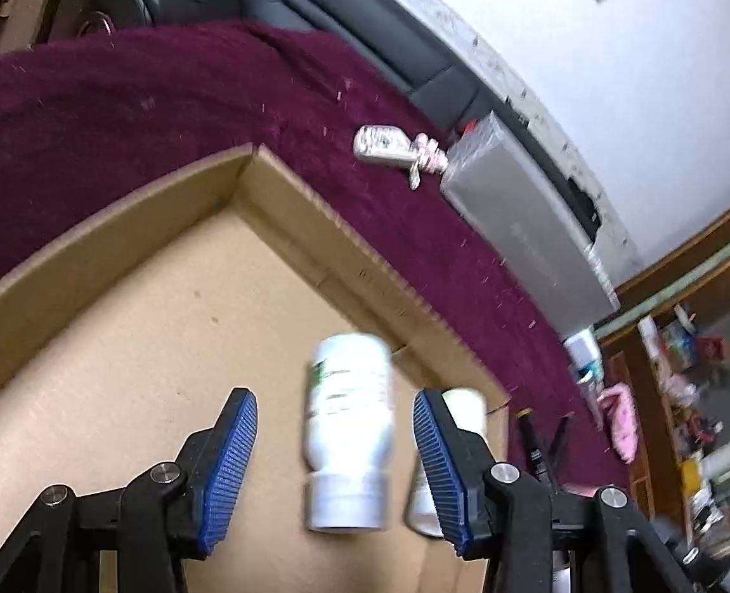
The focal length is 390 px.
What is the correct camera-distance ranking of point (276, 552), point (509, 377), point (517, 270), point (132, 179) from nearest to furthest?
point (276, 552) → point (132, 179) → point (509, 377) → point (517, 270)

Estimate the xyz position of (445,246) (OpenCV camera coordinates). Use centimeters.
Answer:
(7.5, -4.6, 35.6)

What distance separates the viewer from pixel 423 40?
46.02 inches

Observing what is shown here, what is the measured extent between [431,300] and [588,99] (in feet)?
5.181

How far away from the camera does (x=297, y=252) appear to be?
0.621 ft

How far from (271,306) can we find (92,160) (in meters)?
0.107

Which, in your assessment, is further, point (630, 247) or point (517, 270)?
point (630, 247)

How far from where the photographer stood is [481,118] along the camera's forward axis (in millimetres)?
1274

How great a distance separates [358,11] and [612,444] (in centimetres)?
142.8

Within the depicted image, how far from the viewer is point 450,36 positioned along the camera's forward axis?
1285 mm

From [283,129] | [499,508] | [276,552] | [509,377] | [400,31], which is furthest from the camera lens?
[400,31]

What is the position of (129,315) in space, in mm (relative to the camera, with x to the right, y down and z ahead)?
(-83, 7, 119)

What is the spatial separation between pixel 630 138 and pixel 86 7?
6.791ft

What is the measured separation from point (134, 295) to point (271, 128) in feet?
0.564

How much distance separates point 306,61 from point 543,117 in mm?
1420

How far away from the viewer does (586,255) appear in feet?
1.378

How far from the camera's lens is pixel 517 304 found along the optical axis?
426 millimetres

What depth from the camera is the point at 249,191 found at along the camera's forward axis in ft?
0.581

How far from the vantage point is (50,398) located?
0.085m

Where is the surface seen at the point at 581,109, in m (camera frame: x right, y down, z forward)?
(0.928, -0.780, 1.321)

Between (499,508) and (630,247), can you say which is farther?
(630,247)

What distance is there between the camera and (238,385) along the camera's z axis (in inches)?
5.43

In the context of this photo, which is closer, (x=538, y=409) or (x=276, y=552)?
(x=276, y=552)
